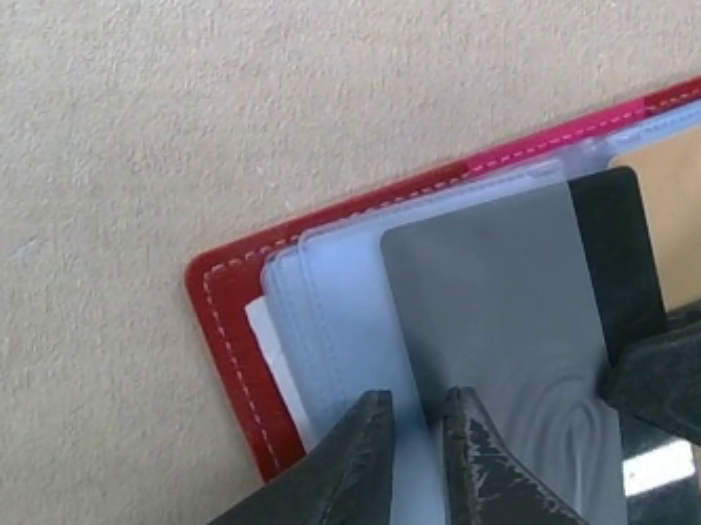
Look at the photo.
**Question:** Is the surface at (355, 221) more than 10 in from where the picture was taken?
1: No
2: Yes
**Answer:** 1

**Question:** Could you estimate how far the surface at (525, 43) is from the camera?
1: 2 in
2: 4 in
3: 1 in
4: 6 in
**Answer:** 4

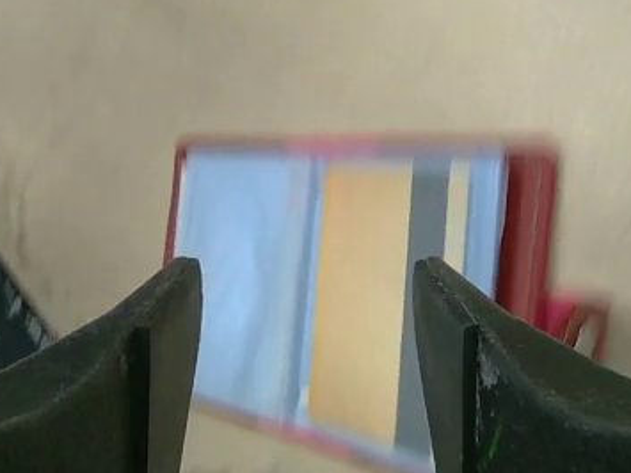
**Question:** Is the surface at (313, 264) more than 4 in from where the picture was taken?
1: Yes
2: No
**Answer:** 1

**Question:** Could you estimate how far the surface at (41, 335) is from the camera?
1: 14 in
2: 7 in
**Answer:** 1

